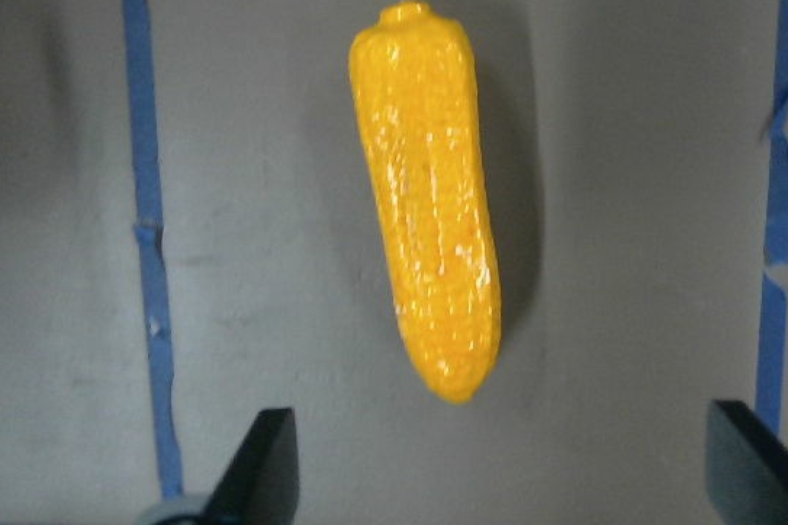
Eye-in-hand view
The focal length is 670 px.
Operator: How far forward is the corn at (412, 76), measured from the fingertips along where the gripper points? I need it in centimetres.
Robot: 5.7 centimetres
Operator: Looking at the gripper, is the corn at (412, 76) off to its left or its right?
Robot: left
